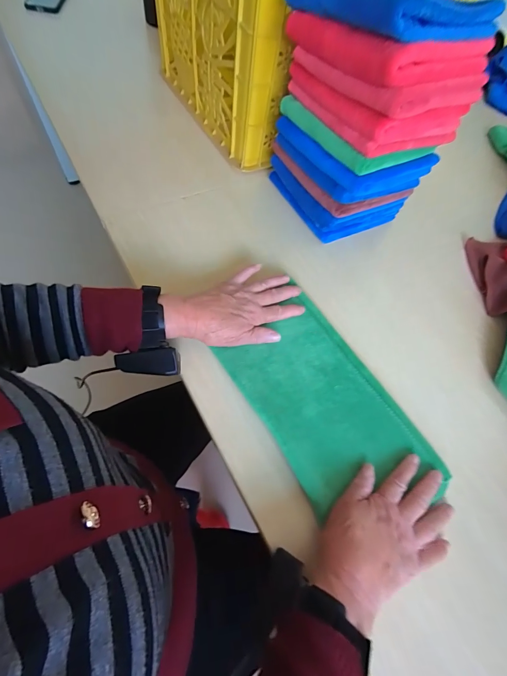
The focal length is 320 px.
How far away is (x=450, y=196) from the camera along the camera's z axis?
24.76 inches

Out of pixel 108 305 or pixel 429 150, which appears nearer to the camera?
pixel 108 305

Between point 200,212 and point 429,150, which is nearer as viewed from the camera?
point 429,150

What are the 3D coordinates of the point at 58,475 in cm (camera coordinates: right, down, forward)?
(-11.5, 8.1, 19.0)

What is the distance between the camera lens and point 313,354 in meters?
0.423

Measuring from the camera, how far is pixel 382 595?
284 millimetres

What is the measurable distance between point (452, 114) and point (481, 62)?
2.03 inches

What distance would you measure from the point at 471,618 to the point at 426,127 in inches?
21.54

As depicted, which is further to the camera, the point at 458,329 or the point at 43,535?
the point at 458,329

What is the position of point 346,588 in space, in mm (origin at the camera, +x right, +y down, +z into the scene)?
(76, 204, 265)

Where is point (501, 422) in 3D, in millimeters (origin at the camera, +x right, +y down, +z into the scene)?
(324, 110, 424)

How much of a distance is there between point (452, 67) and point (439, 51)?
29 mm

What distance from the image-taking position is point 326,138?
1.419ft

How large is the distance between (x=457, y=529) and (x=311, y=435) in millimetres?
195

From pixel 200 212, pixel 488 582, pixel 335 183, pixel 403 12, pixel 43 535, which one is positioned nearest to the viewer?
pixel 43 535

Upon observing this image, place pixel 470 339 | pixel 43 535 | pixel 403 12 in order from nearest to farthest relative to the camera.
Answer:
1. pixel 43 535
2. pixel 403 12
3. pixel 470 339

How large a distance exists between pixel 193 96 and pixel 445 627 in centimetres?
92.3

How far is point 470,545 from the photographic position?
0.357m

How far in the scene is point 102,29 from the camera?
858 millimetres

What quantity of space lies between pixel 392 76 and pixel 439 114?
113 mm

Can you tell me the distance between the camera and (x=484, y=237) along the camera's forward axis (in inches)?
23.91

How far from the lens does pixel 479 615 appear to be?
1.071ft

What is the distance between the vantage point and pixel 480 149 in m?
0.775
